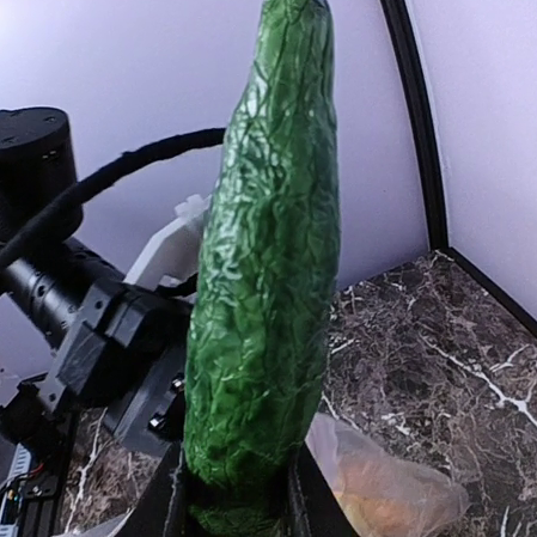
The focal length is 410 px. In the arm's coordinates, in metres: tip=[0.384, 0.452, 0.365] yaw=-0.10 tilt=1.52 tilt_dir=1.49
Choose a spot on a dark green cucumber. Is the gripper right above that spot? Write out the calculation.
Dark green cucumber: at (268, 262)
Spot straight below the gripper: (236, 458)
Gap right in the picture: about 0.023 m
Gap up in the picture: about 0.001 m
Picture right, in the arm's axes = (cos(yaw), sin(yaw)) = (cos(-0.10), sin(-0.10)) = (0.995, -0.100)
Picture up, in the arm's axes = (-sin(yaw), cos(yaw)) = (0.100, 0.995)
Move = gap right * picture right + gap up * picture up = 0.023 * (0.995, -0.100) + 0.001 * (0.100, 0.995) = (0.023, -0.001) m
Target = tip + move = (0.384, 0.452) + (0.023, -0.001) = (0.407, 0.451) m
Length of the move = sqrt(0.023^2 + (-0.001)^2) = 0.023 m
Lined up (within 0.02 m)? 0.023 >= 0.02, so no
